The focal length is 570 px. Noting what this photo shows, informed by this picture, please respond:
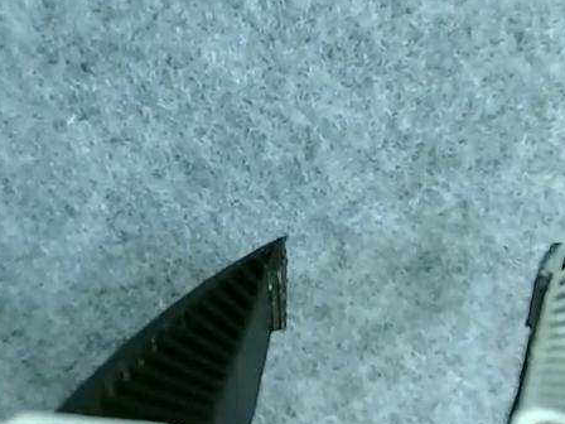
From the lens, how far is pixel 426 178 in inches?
4.95

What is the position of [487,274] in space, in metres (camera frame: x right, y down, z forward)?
(0.048, 0.015, 0.133)

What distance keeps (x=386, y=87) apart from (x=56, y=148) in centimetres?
7.2

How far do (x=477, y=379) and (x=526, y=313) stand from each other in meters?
0.021

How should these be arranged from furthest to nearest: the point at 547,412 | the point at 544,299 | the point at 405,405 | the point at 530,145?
the point at 405,405 > the point at 530,145 > the point at 544,299 > the point at 547,412

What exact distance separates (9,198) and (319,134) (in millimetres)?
69

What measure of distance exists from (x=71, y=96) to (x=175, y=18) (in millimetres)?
28

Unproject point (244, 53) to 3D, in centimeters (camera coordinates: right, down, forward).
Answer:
(-0.8, -3.3, 11.8)

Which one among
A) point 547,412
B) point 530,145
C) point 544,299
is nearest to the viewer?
point 547,412

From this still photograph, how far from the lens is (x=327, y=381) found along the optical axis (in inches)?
5.62

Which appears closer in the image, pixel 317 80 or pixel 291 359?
pixel 317 80

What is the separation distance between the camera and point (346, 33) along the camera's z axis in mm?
116

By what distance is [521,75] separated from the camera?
0.388 ft

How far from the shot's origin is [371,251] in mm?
132

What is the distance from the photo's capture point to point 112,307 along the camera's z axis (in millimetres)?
137

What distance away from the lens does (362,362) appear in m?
0.141

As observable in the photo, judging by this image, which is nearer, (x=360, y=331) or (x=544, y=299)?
(x=544, y=299)

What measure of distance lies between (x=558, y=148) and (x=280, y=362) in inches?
3.22

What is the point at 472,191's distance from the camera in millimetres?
127

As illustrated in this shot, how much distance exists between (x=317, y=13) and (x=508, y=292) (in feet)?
0.257

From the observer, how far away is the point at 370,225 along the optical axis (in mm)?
130

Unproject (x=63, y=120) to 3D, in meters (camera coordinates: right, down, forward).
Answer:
(-0.046, -0.019, 0.123)

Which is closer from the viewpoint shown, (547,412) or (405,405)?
(547,412)
